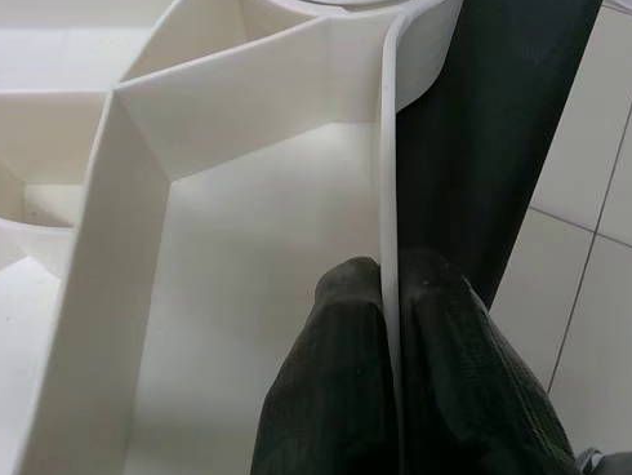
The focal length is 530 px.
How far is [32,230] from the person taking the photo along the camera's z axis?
6.13 inches

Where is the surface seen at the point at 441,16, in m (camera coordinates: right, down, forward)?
(0.038, -0.066, 0.157)

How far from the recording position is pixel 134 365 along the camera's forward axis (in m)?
0.146

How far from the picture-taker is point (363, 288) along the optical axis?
78 mm

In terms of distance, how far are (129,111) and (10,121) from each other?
0.047 metres

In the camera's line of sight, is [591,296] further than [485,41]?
Yes

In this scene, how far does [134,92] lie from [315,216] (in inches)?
2.45

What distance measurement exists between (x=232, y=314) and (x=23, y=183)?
102 mm

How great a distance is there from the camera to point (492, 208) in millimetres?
166

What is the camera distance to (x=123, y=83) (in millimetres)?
151

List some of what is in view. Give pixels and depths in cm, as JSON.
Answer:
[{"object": "black cloth", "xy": [504, 89], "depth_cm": 18.7}]

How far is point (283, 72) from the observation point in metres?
0.154

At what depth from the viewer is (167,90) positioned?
0.151 metres

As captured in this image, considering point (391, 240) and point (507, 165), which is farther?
point (507, 165)

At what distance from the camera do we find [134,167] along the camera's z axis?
0.157 meters

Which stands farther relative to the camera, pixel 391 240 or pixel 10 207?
pixel 10 207

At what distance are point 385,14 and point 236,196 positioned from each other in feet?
0.231

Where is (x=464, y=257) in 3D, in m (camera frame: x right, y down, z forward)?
(0.045, 0.006, 0.160)
